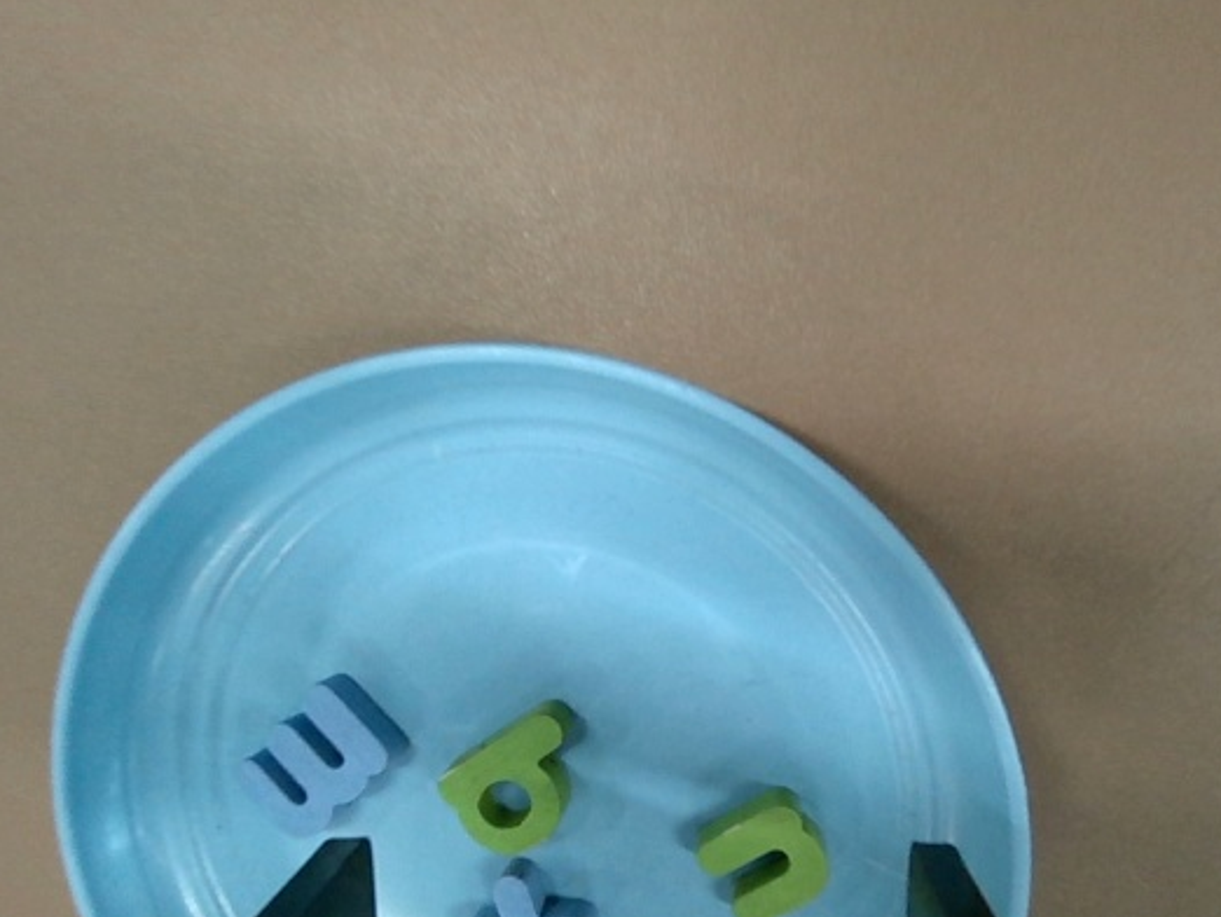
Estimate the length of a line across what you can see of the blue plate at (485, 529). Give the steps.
Actual size ≈ 18.8 cm
Edge pixels: (57, 724), (1006, 724)
Apparent size = 1006 - 57 = 949 px
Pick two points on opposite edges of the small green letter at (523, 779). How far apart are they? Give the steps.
Actual size ≈ 2.4 cm
Edge pixels: (494, 734), (554, 827)
Apparent size = √((554 - 494)² + (827 - 734)²) = 111 px
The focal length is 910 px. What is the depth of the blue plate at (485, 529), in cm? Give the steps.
Depth = focal length · actual size / apparent size = 910 · 18.8 / 949 = 18.0 cm
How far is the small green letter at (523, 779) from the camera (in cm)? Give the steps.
Depth = focal length · actual size / apparent size = 910 · 2.4 / 111 = 19.7 cm
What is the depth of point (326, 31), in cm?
17.9
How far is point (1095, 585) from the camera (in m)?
0.181
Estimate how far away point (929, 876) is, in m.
0.136
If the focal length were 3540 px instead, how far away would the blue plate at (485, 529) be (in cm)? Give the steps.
Depth = focal length · actual size / apparent size = 3540 · 18.8 / 949 = 70.1 cm
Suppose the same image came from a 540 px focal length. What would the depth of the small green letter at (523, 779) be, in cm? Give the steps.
Depth = focal length · actual size / apparent size = 540 · 2.4 / 111 = 11.7 cm
